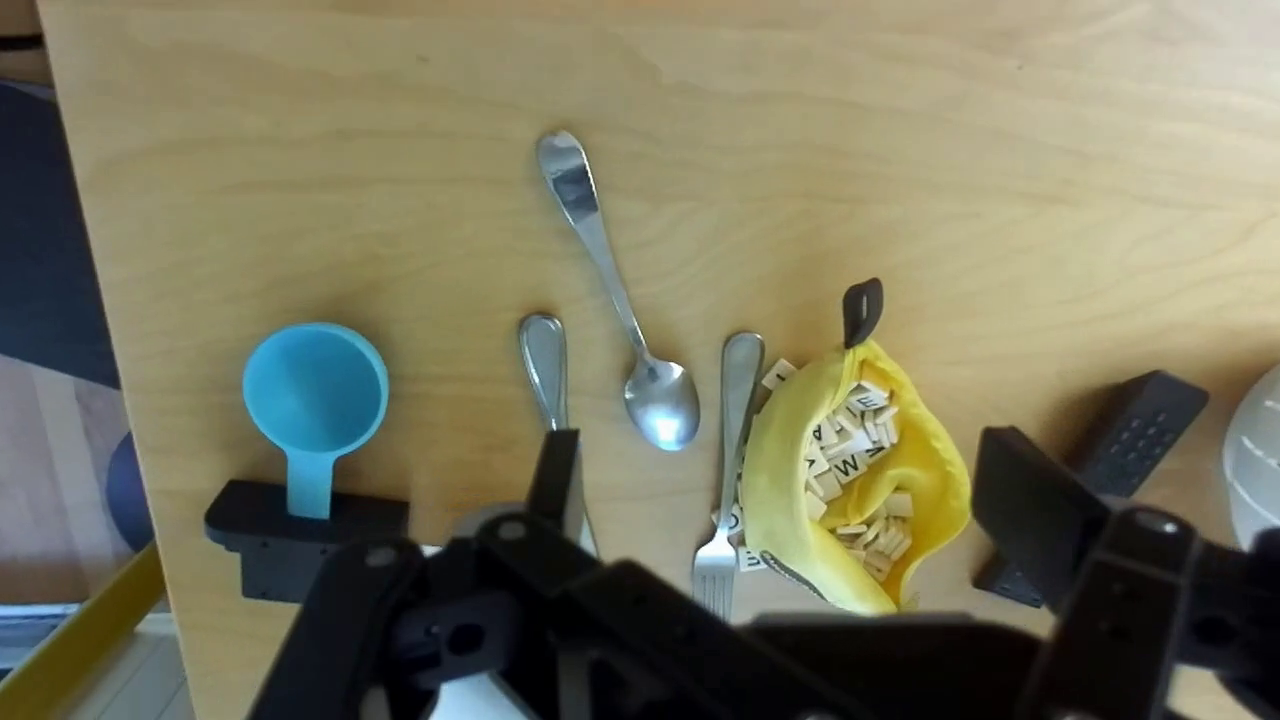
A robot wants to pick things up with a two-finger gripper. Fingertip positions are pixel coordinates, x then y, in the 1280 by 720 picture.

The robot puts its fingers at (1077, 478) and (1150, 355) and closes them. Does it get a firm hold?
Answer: Yes

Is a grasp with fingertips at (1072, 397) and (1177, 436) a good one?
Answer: Yes

